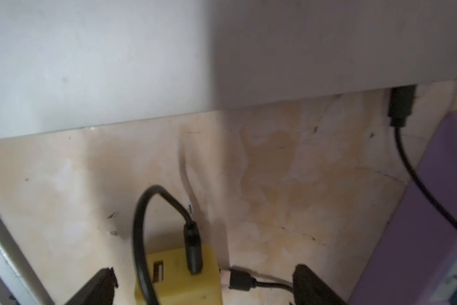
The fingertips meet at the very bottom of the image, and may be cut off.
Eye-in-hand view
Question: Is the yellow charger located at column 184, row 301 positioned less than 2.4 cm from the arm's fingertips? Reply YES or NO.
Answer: YES

